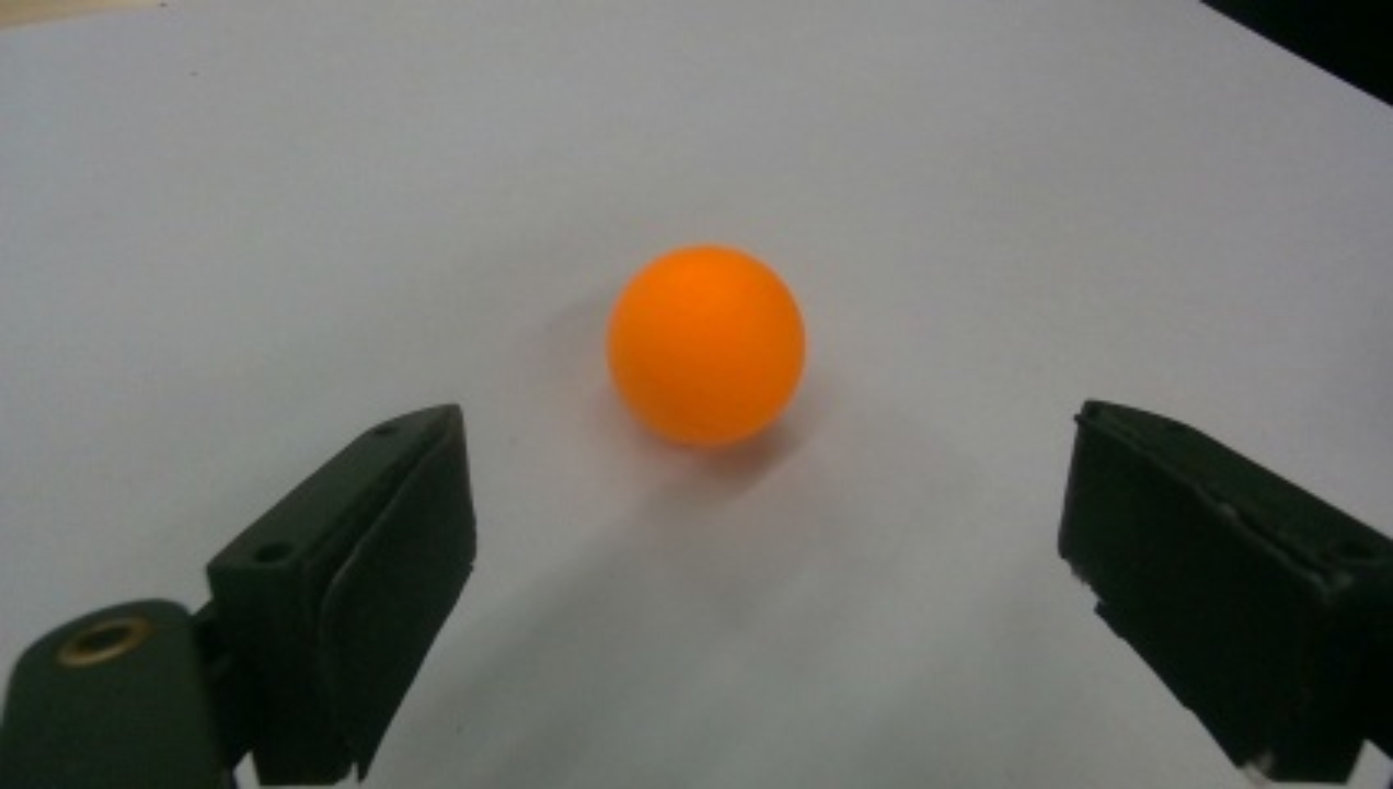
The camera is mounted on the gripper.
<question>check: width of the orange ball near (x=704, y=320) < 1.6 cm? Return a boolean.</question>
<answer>false</answer>
